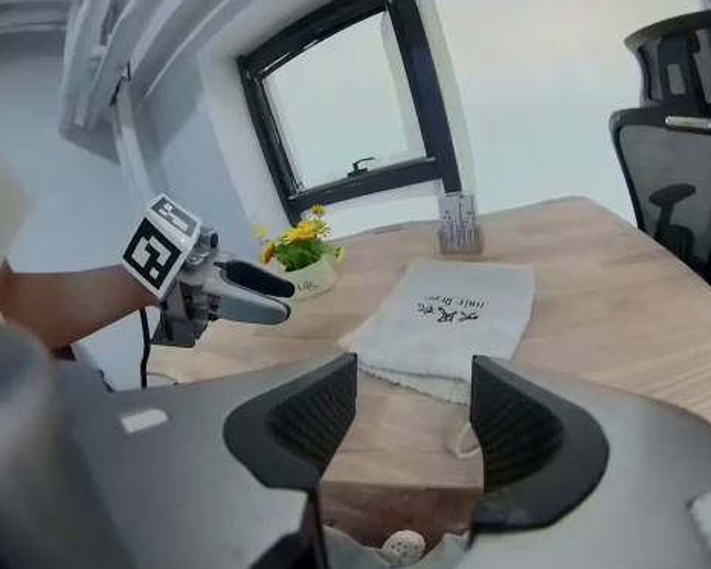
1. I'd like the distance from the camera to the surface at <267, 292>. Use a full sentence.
The surface at <267, 292> appears at a camera distance of 32.9cm.
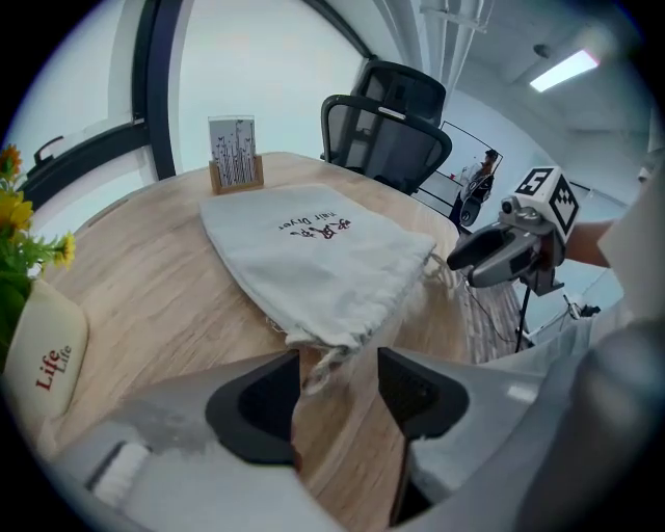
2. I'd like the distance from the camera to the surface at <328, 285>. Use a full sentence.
The surface at <328, 285> appears at a camera distance of 12.7cm.
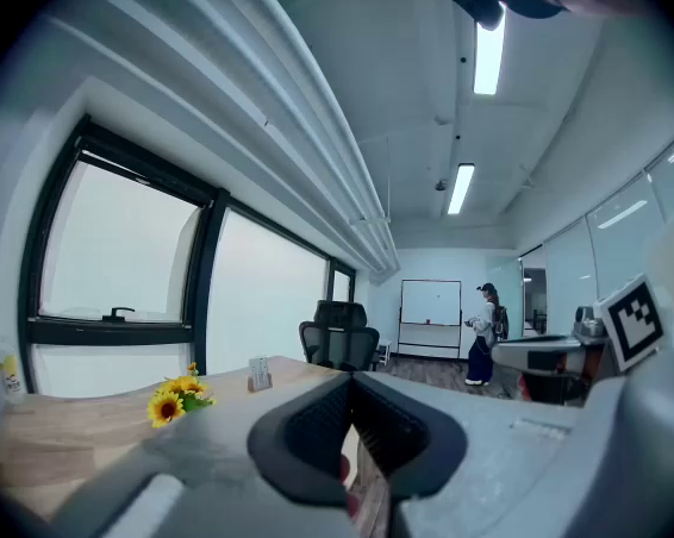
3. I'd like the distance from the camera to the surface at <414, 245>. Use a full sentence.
The surface at <414, 245> appears at a camera distance of 372.8cm.
